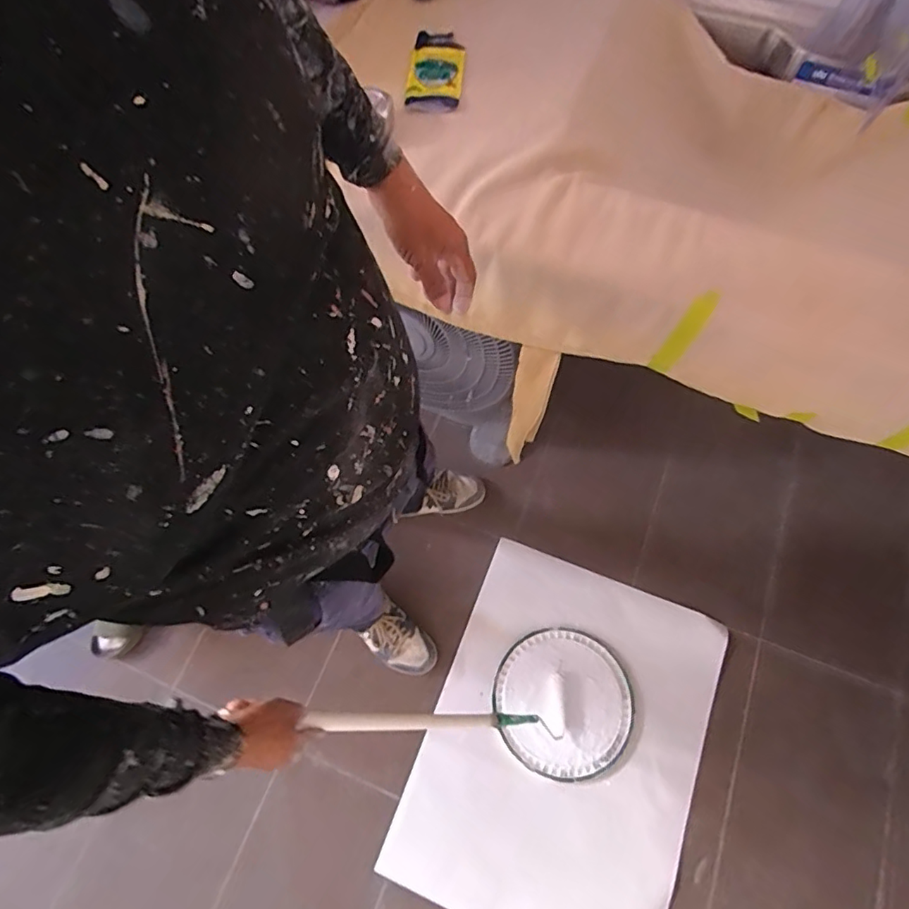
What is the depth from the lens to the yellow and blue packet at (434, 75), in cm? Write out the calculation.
Opposite edges: (424, 30), (424, 110)
Physical size parallel to the image plane ≈ 10.2 cm
Size in pixels = 110 - 30 = 80 px
Focal length ≈ 550 px
Depth = focal length · physical size / size in pixels = 550 · 10.2 / 80 = 70.1 cm
